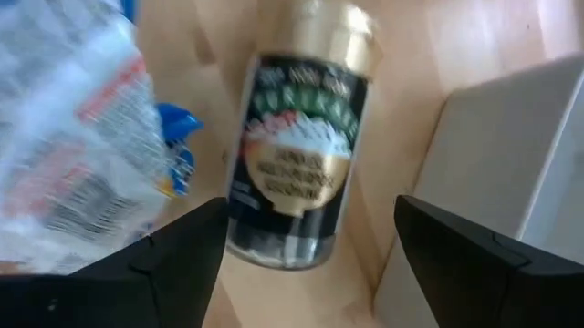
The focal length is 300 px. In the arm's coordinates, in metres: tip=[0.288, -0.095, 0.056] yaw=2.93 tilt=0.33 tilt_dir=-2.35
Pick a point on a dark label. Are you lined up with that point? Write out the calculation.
Dark label: at (307, 97)
Going straight down, the gripper lands at: (311, 205)
Error right in the image: about -0.002 m
Error up in the image: about 0.044 m
Image right, in the arm's axes = (cos(yaw), sin(yaw)) = (cos(2.93), sin(2.93)) = (-0.978, 0.210)
Image up, in the arm's axes = (-sin(yaw), cos(yaw)) = (-0.210, -0.978)
Move = error right * image right + error up * image up = -0.002 * (-0.978, 0.210) + 0.044 * (-0.210, -0.978) = (-0.007, -0.043) m
New position = tip + move = (0.288, -0.095) + (-0.007, -0.043) = (0.281, -0.138) m
Distance to move = sqrt((-0.007)^2 + (-0.043)^2) = 0.044 m
Lined up (within 0.02 m)? 0.044 >= 0.02, so no
